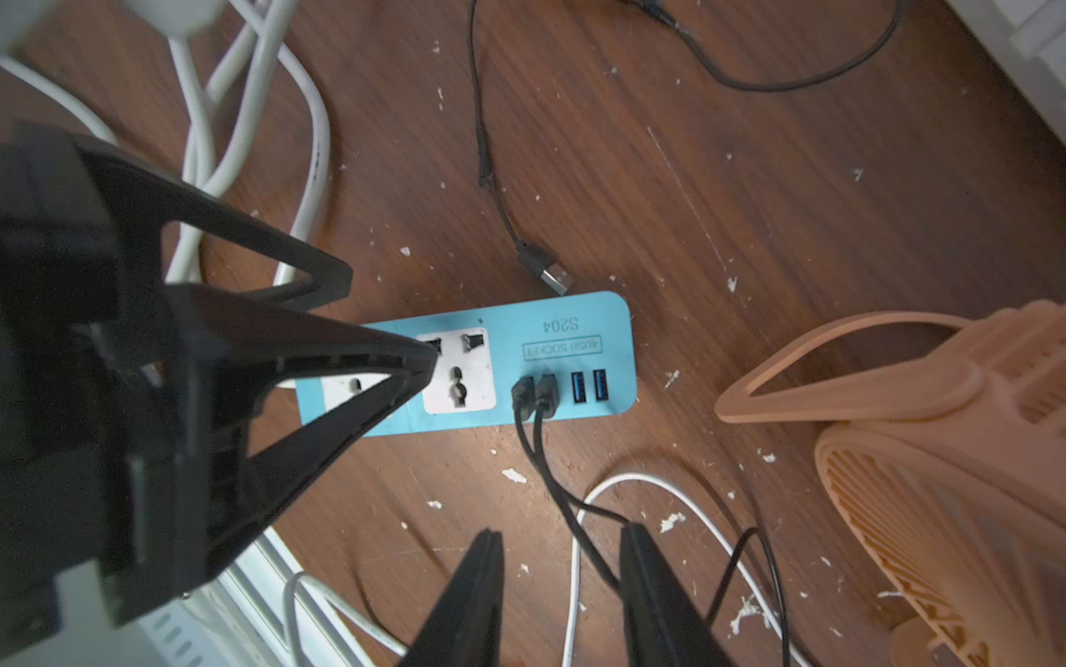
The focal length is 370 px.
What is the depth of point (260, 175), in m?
0.207
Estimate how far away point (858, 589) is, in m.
0.178
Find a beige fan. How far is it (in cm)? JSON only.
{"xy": [941, 450], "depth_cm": 8.4}
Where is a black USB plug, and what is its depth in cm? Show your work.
Location: (538, 260)
Endpoints: (519, 245), (570, 286)
Apparent span = sqrt((570 - 519)**2 + (286 - 245)**2) = 65 px
Real span ~ 3.1 cm
Distance = focal length * real span / apparent span = 370 * 3.1 / 65 = 17.6 cm
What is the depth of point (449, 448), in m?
0.204
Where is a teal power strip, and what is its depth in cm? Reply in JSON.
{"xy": [568, 337], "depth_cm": 14.9}
